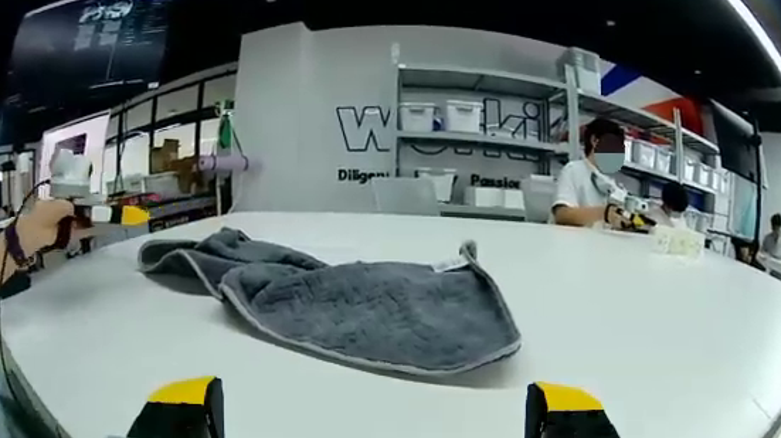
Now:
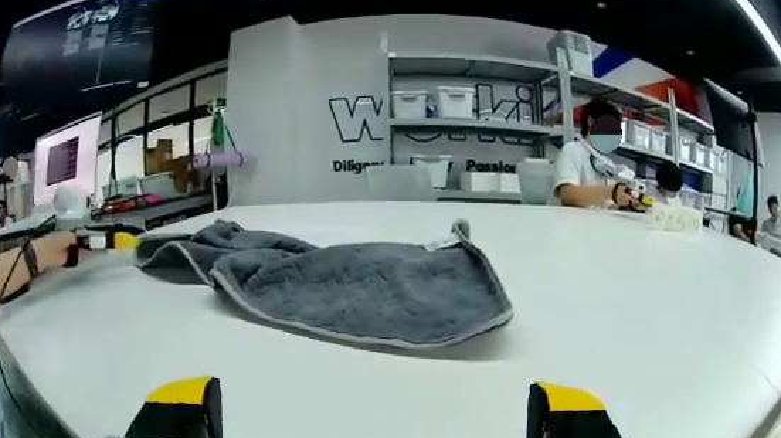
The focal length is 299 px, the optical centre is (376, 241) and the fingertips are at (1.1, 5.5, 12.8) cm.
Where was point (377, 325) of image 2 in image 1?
[387, 348]
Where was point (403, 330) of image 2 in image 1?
[412, 355]
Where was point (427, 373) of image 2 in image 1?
[433, 398]
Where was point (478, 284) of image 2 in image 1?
[486, 309]
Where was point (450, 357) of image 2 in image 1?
[457, 384]
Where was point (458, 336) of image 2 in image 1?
[468, 364]
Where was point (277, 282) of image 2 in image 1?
[285, 299]
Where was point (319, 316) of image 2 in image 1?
[329, 338]
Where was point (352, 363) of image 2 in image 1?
[359, 386]
